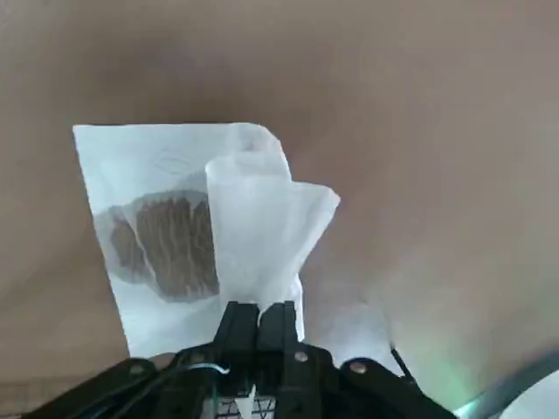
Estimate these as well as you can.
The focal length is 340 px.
shallower of the surface at (290, 31) and the tissue @ (253, 219) = The surface at (290, 31).
more distant: the surface at (201, 262) or the surface at (248, 14) = The surface at (201, 262).
estimated depth of the surface at (531, 111) = 0.169 metres.
